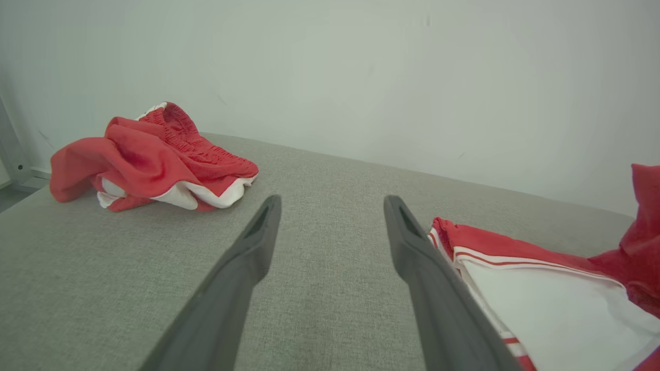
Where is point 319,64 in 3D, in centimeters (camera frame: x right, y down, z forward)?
(-2.0, -23.9, 50.7)

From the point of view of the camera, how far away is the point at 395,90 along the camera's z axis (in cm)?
52.9

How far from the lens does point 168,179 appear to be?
20.0cm

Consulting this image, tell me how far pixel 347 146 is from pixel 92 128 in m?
0.589

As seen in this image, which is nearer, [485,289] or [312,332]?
[312,332]

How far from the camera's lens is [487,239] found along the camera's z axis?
25.9 cm

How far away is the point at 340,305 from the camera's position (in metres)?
0.196

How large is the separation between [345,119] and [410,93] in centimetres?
14.5

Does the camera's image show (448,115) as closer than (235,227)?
No

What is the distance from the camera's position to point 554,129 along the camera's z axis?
0.564m

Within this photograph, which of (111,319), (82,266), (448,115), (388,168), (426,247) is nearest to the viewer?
(426,247)

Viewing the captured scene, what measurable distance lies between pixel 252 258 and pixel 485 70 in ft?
1.963

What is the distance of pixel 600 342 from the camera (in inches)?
7.38

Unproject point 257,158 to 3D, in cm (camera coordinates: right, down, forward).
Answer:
(-10.2, -3.8, 36.4)

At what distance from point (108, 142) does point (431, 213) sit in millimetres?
332

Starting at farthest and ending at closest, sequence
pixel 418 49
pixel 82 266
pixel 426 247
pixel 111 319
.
pixel 418 49
pixel 82 266
pixel 111 319
pixel 426 247

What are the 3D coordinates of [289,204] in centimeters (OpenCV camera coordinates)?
(-4.3, 2.0, 28.2)

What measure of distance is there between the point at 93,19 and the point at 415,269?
0.711 meters

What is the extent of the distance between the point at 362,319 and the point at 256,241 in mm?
141

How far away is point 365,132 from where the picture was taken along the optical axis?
0.573m

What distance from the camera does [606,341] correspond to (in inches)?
7.42

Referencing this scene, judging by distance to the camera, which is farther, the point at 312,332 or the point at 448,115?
the point at 448,115

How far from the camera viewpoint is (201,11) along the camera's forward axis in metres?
0.465
